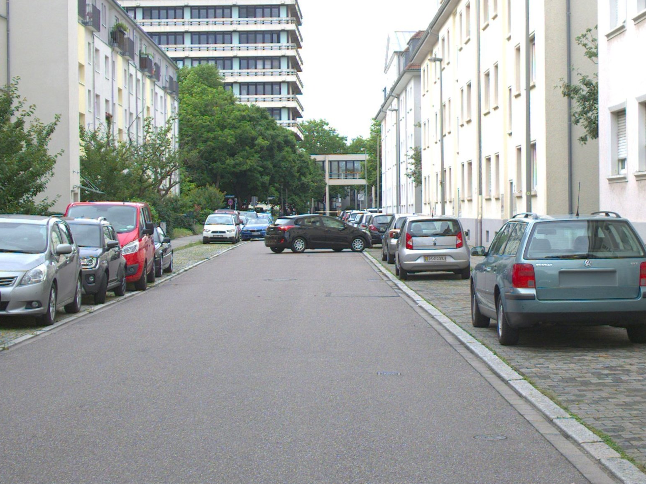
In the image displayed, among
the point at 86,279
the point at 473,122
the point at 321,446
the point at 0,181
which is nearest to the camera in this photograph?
the point at 321,446

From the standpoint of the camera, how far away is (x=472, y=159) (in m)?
59.2

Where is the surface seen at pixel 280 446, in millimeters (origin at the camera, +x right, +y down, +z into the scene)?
(-281, 1331, 9314)

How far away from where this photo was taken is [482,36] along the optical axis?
54518 mm

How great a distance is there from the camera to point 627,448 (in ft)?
30.5

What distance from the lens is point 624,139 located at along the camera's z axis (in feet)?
101

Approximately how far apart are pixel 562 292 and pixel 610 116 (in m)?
17.2

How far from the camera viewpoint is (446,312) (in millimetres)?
21604

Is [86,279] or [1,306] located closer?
[1,306]

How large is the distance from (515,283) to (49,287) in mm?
7782

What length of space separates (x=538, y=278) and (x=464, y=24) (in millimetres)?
47829

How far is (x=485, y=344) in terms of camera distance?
1628cm

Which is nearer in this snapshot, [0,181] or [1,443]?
[1,443]

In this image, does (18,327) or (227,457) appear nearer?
(227,457)

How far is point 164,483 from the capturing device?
8.10 m

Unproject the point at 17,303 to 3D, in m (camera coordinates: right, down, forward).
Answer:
(-4.35, 0.87, 20.32)

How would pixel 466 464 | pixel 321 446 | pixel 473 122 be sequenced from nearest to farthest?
pixel 466 464
pixel 321 446
pixel 473 122

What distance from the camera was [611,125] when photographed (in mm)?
31651

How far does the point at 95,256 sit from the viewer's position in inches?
1014

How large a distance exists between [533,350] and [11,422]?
21.8 feet

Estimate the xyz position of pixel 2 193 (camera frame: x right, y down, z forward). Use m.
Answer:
(-8.88, -1.32, 39.55)

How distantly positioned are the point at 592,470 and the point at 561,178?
3031cm

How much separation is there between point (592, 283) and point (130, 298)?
46.4 ft
